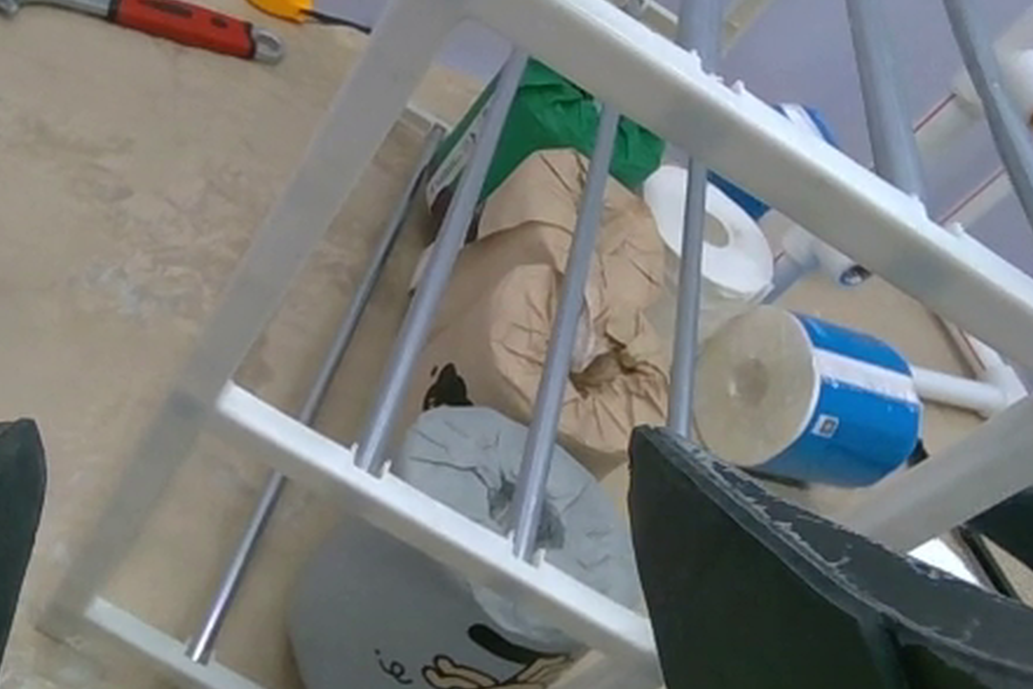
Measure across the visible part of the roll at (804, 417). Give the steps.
True size ≈ 10.4 cm
Endpoints: (786, 476), (833, 324)
Size in pixels = √((833 - 786)² + (476 - 324)²) = 159 px
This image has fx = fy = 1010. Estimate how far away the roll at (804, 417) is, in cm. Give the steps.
Depth = focal length × true size / size in pixels = 1010 × 10.4 / 159 = 66.1 cm
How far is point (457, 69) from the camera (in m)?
0.870
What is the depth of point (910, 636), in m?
0.073
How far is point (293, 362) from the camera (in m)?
0.583
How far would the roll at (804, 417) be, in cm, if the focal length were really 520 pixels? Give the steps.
Depth = focal length × true size / size in pixels = 520 × 10.4 / 159 = 34.0 cm
